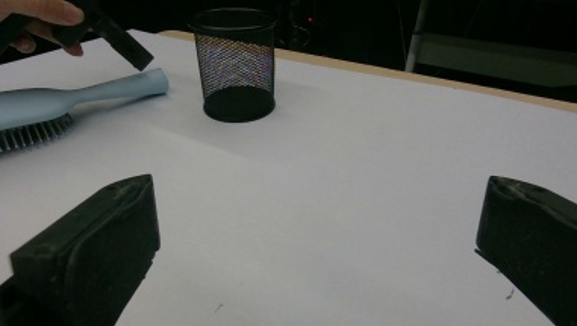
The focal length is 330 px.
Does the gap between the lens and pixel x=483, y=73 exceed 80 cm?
Yes.

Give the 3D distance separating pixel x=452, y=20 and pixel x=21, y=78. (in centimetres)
171.5 cm.

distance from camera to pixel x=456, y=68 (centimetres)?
158.5 cm.

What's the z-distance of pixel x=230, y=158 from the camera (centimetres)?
30.1 cm.

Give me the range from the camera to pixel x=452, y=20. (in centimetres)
158.1 cm.

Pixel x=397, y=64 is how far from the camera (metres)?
1.833 m.

